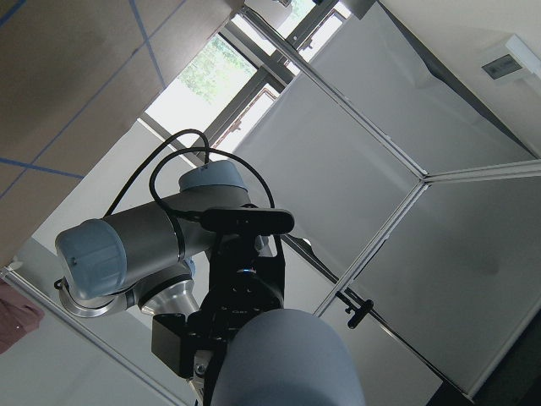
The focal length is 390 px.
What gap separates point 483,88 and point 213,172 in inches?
105.97

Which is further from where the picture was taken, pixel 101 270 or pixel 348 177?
pixel 348 177

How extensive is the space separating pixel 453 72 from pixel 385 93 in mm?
506

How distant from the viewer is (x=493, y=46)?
226.4cm

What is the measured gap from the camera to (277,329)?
257mm

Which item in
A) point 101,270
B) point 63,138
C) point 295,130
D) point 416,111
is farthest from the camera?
point 416,111

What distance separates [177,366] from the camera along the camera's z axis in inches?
12.32

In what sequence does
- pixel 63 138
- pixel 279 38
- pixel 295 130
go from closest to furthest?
pixel 63 138
pixel 279 38
pixel 295 130

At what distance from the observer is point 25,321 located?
2.344 m

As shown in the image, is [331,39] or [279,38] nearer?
[279,38]

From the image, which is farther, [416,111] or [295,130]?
[416,111]

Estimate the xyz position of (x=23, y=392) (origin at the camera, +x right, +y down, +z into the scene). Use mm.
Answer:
(-1542, 1169, 2430)

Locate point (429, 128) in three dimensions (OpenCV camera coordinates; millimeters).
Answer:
(1099, -522, 2706)

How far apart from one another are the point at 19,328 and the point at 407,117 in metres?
2.809

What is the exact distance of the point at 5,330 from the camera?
7.569 feet

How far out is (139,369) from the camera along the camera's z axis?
1.250 metres

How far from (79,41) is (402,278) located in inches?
97.61

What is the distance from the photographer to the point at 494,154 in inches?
108.98

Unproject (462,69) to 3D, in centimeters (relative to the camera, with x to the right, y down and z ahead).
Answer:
(128.4, -90.1, 261.6)

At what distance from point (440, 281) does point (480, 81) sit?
4.480 ft

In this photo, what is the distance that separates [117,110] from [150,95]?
164 mm

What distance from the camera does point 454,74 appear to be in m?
2.712

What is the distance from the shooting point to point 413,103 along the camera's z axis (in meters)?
2.686
